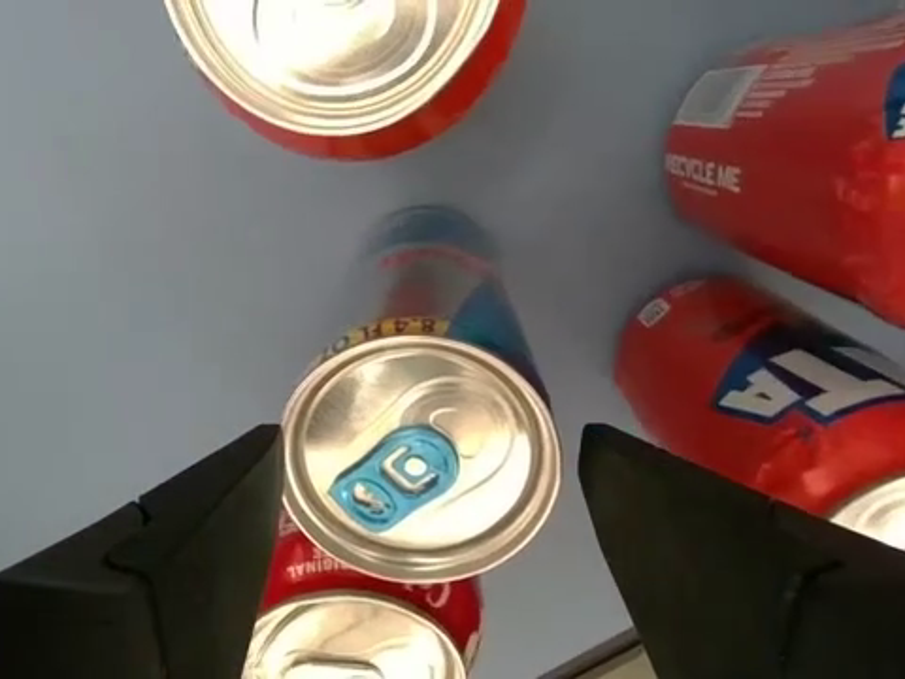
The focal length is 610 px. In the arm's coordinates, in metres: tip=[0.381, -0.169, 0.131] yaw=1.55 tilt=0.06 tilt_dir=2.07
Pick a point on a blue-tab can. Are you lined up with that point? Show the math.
Blue-tab can: at (419, 476)
Where the gripper would land: (431, 451)
Error right in the image ≈ -0.003 m
Error up in the image ≈ -0.004 m
Image right, in the arm's axes = (cos(yaw), sin(yaw)) = (cos(1.55), sin(1.55)) = (0.021, 1.000)
Image up, in the arm's axes = (-sin(yaw), cos(yaw)) = (-1.000, 0.021)
Move = error right × image right + error up × image up = -0.003 × (0.021, 1.000) + (-0.004) × (-1.000, 0.021) = (0.004, -0.003) m
Target = tip + move = (0.381, -0.169) + (0.004, -0.003) = (0.385, -0.172) m
Length of the move = √(0.004² + (-0.003)²) = 0.005 m
Lined up (within 0.02 m)? 0.005 < 0.02, so yes
